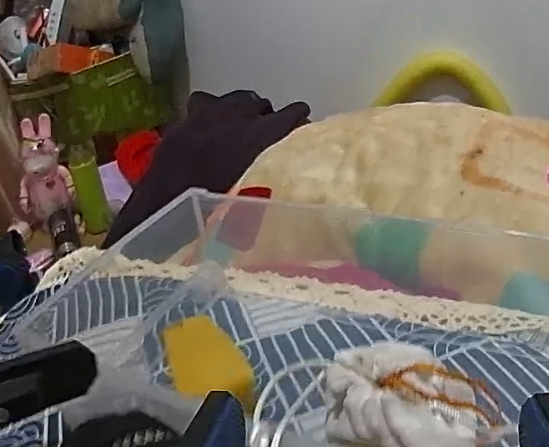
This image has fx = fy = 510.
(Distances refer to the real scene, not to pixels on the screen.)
How far would I have to move to get from the spot at (228, 138) to the spot at (276, 90) in a straight line? No need to be exact.
Answer:
0.9 m
What's the z-distance of the spot at (198, 75) from the camera? No need to be exact.
Answer:
That's 1.8 m.
Say the depth of the spot at (276, 90). No need to be exact.
Answer:
1.7 m from the camera.
distance camera the spot at (244, 155)
No need to be exact.
Answer:
It's about 0.8 m away.
Let me know the depth of the spot at (483, 287). No need to be exact.
Answer:
The spot at (483, 287) sits about 0.3 m away.
What's the as-the-crow-flies distance from the spot at (198, 75) to the spot at (244, 155)? No need to be exact.
Answer:
1.1 m
In this picture, how far from the camera is the spot at (228, 138)? No need to be exact.
Answer:
Around 0.8 m.
